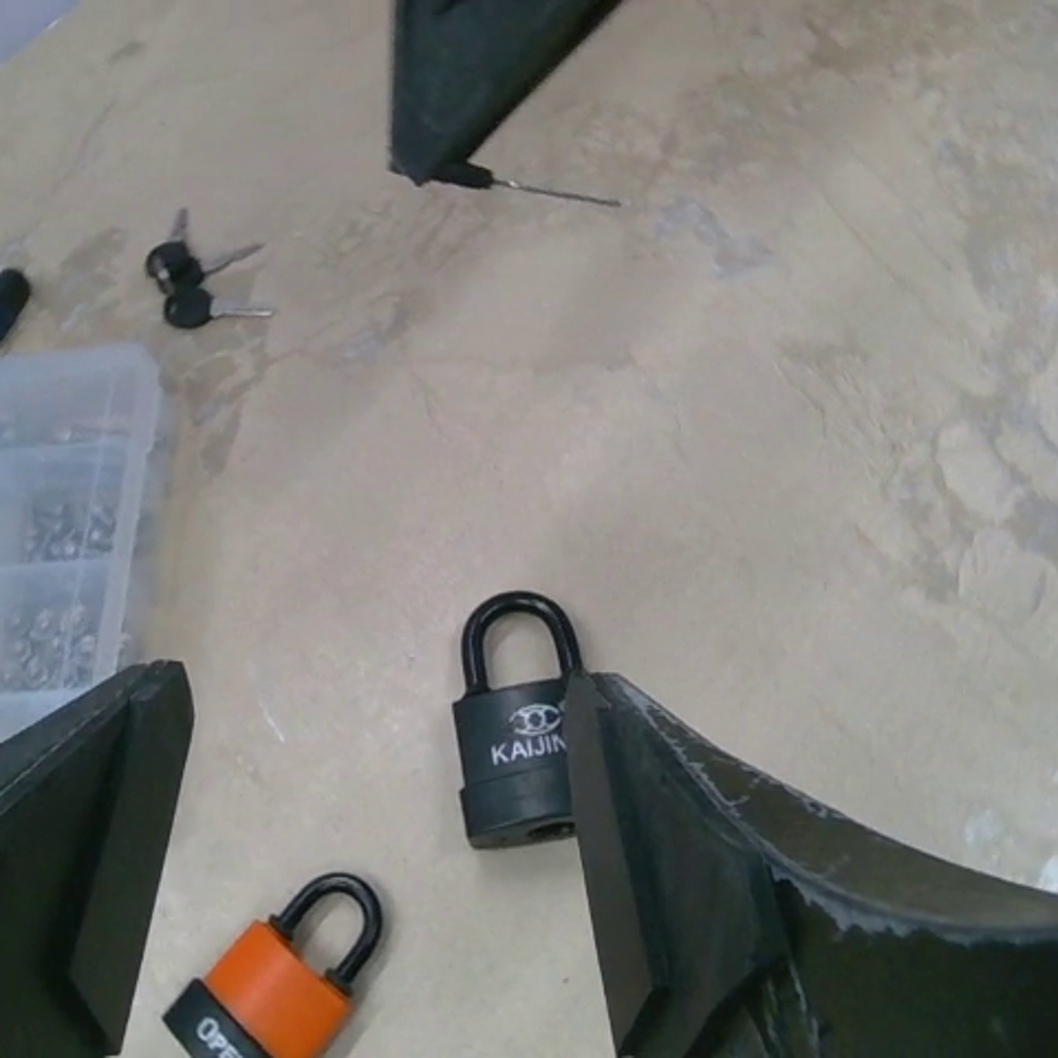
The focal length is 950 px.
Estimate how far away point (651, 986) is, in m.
0.100
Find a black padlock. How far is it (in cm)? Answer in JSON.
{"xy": [516, 783], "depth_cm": 30.2}
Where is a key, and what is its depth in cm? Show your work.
Position in the image: (192, 307)
Edges: (164, 308), (272, 308)
Size in the image = 272 - 164 = 108 px
Actual size ≈ 5.2 cm
Distance from the camera = focal length · actual size / size in the image = 950 · 5.2 / 108 = 45.7 cm
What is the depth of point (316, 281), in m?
0.453
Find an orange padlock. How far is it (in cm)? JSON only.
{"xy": [263, 1012], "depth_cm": 28.7}
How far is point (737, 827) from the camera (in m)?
0.084
